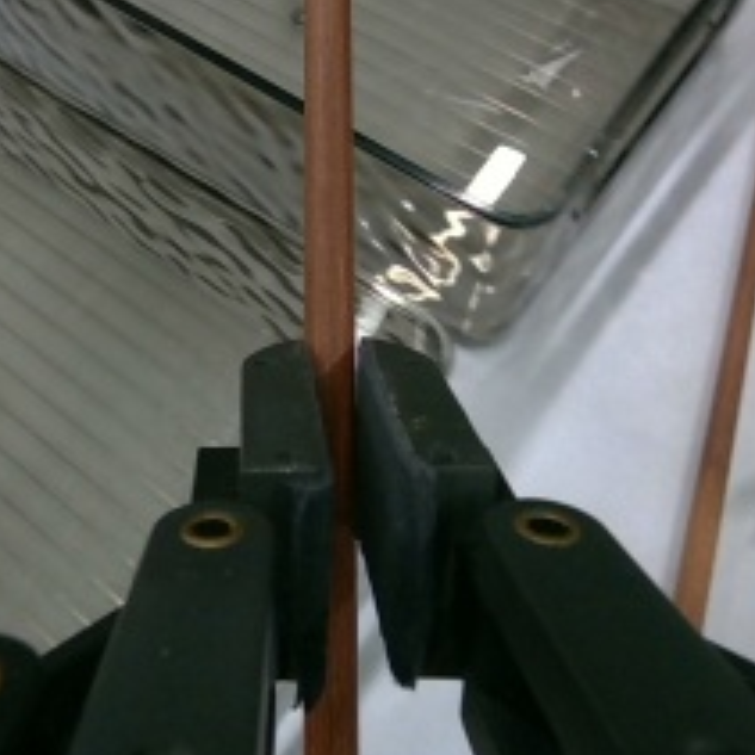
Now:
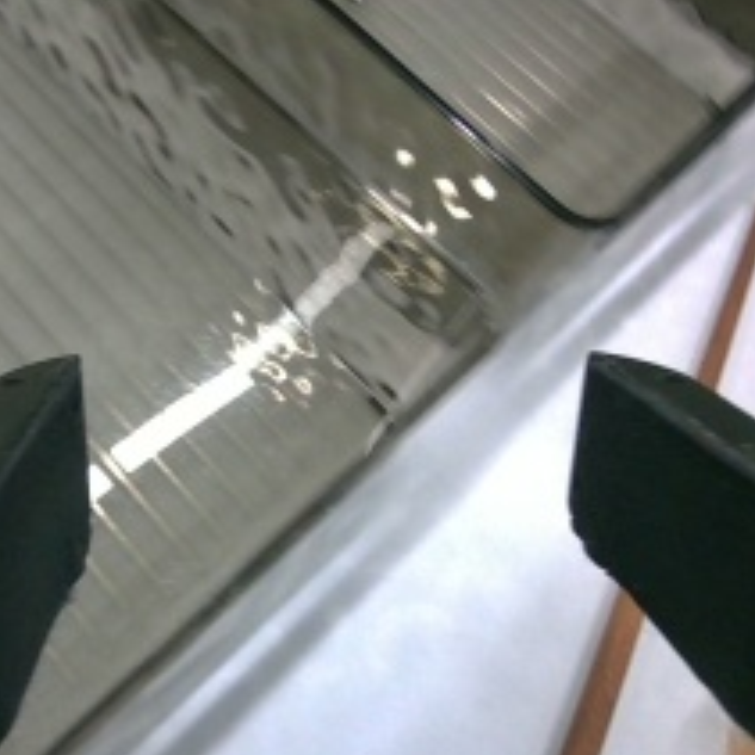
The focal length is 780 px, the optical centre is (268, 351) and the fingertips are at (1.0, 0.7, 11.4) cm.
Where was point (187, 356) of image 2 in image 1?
[208, 416]
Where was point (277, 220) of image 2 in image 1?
[246, 274]
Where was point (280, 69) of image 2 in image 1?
[200, 142]
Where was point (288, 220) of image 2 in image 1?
[254, 272]
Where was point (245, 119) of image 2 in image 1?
[183, 195]
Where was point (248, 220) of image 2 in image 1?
[228, 278]
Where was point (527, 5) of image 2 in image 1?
out of view
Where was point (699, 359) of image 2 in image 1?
[730, 298]
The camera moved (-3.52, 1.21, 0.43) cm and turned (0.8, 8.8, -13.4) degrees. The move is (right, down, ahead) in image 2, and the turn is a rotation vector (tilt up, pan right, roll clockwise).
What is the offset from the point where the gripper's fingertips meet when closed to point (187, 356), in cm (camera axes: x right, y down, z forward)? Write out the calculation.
Match in image 1: (208, 416)
Lens distortion: small
With the camera's turn undone = (208, 416) rotated by (-0.8, -8.8, 13.4) degrees = (71, 398)
Shift in x = 71 - 187 = -116 px
Pixels from centre = 71 - 268 = -197 px
Depth = (focal length × move right - pixels from centre × move ahead) / shift = (780 × (-3.52) - (-197) × 0.43) / (-116) = (-2745.6 - (-84.71)) / (-116) = -2660.89 / (-116) = 22.9 cm
Right of the camera = (x - centre x) × depth / focal length = (187 - 268) × 22.9 / 780 = -2.4 cm
Down from the camera = (y - centre y) × depth / focal length = (356 - 351) × 22.9 / 780 = 0.1 cm
From the fingertips = (right, down, depth) - fingertips = (-2.4, 0.1, 22.9) - (1.0, 0.7, 11.4) = (-3.4, -0.6, 11.5) cm
Is that point where the fingertips would close? no
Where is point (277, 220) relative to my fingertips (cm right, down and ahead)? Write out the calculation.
Match in image 1: (246, 274)
Lens distortion: small
With the camera's turn undone = (246, 274) rotated by (-0.8, -8.8, 13.4) degrees = (143, 267)
Shift in x = 143 - 277 = -134 px
Pixels from centre = 143 - 268 = -125 px
Depth = (focal length × move right - pixels from centre × move ahead) / shift = (780 × (-3.52) - (-125) × 0.43) / (-134) = (-2745.6 - (-53.75)) / (-134) = -2691.85 / (-134) = 20.1 cm
Right of the camera = (x - centre x) × depth / focal length = (277 - 268) × 20.1 / 780 = 0.2 cm
Down from the camera = (y - centre y) × depth / focal length = (220 - 351) × 20.1 / 780 = -3.4 cm
From the fingertips = (right, down, depth) - fingertips = (0.2, -3.4, 20.1) - (1.0, 0.7, 11.4) = (-0.8, -4.1, 8.7) cm
Is that point where the fingertips would close? no
